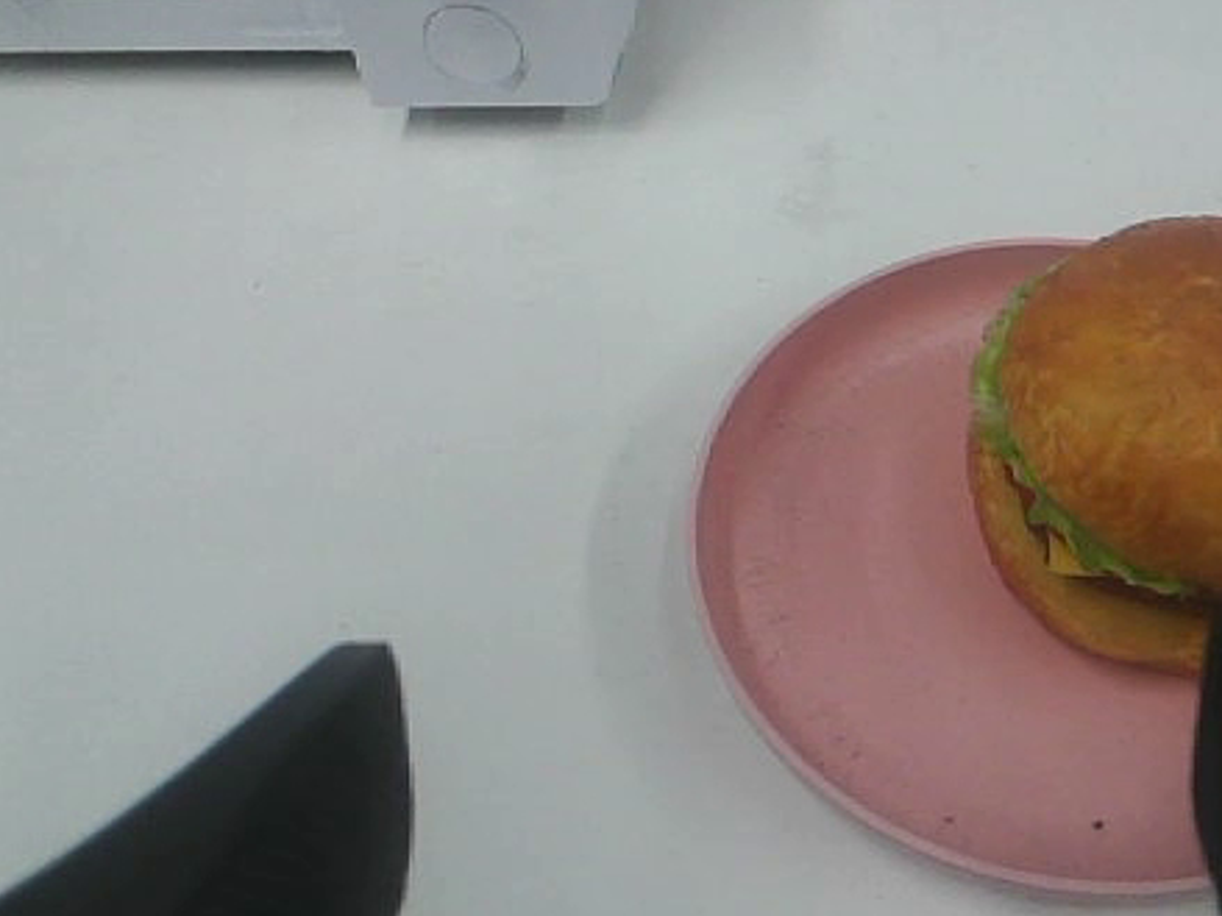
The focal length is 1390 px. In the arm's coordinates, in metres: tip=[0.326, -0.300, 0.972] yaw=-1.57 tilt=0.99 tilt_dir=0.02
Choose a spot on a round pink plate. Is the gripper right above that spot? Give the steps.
Round pink plate: at (839, 580)
Spot straight below the gripper: below the image
Gap right in the image ≈ 0.016 m
Gap up in the image ≈ 0.139 m
Image right, in the arm's axes = (cos(yaw), sin(yaw)) = (cos(-1.57), sin(-1.57)) = (0.001, -1.000)
Image up, in the arm's axes = (-sin(yaw), cos(yaw)) = (1.000, 0.001)
Move = gap right · image right + gap up · image up = 0.016 · (0.001, -1.000) + 0.139 · (1.000, 0.001) = (0.139, -0.016) m
Target = tip + move = (0.326, -0.300) + (0.139, -0.016) = (0.465, -0.316) m
Length of the move = √(0.139² + (-0.016)²) = 0.140 m
Lined up (within 0.02 m)? 0.140 ≥ 0.02, so no
